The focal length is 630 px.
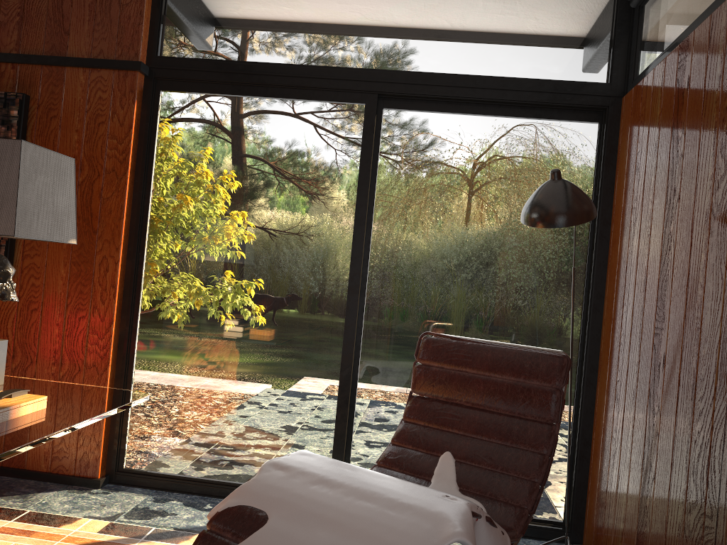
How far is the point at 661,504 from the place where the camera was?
194cm

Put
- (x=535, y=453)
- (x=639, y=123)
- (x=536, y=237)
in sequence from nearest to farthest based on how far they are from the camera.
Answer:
1. (x=535, y=453)
2. (x=639, y=123)
3. (x=536, y=237)

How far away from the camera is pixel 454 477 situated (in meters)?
2.09

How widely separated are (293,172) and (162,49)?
0.87 metres

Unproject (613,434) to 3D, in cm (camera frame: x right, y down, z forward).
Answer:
(98, 64, 247)

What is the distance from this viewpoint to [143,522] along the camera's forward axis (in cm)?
255

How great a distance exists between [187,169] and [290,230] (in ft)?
1.89

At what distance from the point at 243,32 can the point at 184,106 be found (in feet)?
1.45

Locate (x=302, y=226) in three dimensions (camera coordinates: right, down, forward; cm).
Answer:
(-28, -21, 291)

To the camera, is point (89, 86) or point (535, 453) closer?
point (535, 453)

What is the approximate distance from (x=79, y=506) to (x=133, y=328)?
0.79 meters

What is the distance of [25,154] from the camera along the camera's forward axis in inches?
70.2

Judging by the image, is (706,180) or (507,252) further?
(507,252)

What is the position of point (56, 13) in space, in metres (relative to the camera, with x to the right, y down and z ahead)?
(-1.45, -1.22, 2.96)

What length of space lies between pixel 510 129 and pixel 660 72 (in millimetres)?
708

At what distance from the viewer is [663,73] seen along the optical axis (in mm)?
2277

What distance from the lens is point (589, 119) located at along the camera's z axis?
283 cm

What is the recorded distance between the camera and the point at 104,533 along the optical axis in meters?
2.42

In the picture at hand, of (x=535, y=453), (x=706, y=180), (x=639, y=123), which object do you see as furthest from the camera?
(x=639, y=123)

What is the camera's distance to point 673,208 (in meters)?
2.07

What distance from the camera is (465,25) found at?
9.37ft

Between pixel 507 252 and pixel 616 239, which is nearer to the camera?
pixel 616 239

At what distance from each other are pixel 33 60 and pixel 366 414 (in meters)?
2.27
